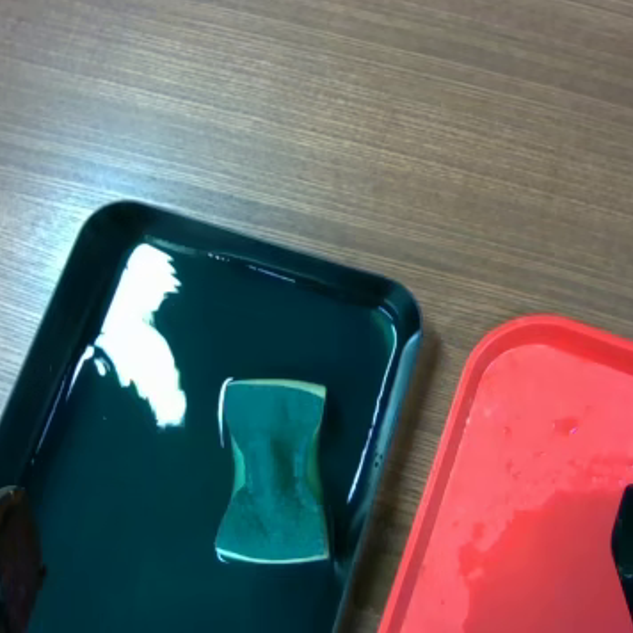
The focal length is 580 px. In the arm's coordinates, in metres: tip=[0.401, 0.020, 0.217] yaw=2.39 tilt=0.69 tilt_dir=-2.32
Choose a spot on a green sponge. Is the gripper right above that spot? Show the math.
Green sponge: pixel (274, 525)
Going straight down, the gripper lands at: (327, 472)
Gap right in the picture ≈ -0.026 m
Gap up in the picture ≈ -0.024 m
Picture right, in the arm's axes = (cos(yaw), sin(yaw)) = (cos(2.39), sin(2.39)) = (-0.731, 0.683)
Picture up, in the arm's axes = (-sin(yaw), cos(yaw)) = (-0.683, -0.731)
Move = gap right * picture right + gap up * picture up = -0.026 * (-0.731, 0.683) + (-0.024) * (-0.683, -0.731) = (0.035, 0.000) m
New position = tip + move = (0.401, 0.020) + (0.035, 0.000) = (0.436, 0.020) m
Length of the move = sqrt(0.035^2 + 0.000^2) = 0.035 m
Lined up (within 0.02 m)? 0.035 >= 0.02, so no
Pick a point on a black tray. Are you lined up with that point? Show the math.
Black tray: pixel (274, 313)
Going straight down, the gripper lands at: (327, 472)
Gap right in the picture ≈ -0.031 m
Gap up in the picture ≈ 0.087 m
Picture right, in the arm's axes = (cos(yaw), sin(yaw)) = (cos(2.39), sin(2.39)) = (-0.731, 0.683)
Picture up, in the arm's axes = (-sin(yaw), cos(yaw)) = (-0.683, -0.731)
Move = gap right * picture right + gap up * picture up = -0.031 * (-0.731, 0.683) + 0.087 * (-0.683, -0.731) = (-0.037, -0.085) m
New position = tip + move = (0.401, 0.020) + (-0.037, -0.085) = (0.364, -0.065) m
Length of the move = sqrt((-0.037)^2 + (-0.085)^2) = 0.093 m
Lined up (within 0.02 m)? 0.093 >= 0.02, so no
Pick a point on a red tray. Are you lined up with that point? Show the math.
Red tray: pixel (585, 413)
Going straight down, the gripper lands at: (327, 472)
Gap right in the picture ≈ 0.143 m
Gap up in the picture ≈ 0.032 m
Picture right, in the arm's axes = (cos(yaw), sin(yaw)) = (cos(2.39), sin(2.39)) = (-0.731, 0.683)
Picture up, in the arm's axes = (-sin(yaw), cos(yaw)) = (-0.683, -0.731)
Move = gap right * picture right + gap up * picture up = 0.143 * (-0.731, 0.683) + 0.032 * (-0.683, -0.731) = (-0.126, 0.074) m
New position = tip + move = (0.401, 0.020) + (-0.126, 0.074) = (0.275, 0.094) m
Length of the move = sqrt((-0.126)^2 + 0.074^2) = 0.146 m
Lined up (within 0.02 m)? 0.146 >= 0.02, so no
